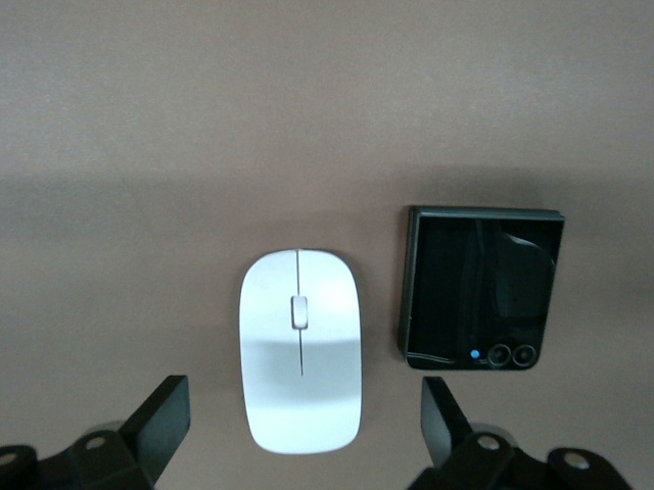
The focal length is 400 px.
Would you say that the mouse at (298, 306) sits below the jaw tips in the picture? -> No.
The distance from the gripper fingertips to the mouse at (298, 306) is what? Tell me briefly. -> Measured at the fingertips, my distance to the mouse at (298, 306) is 39 millimeters.
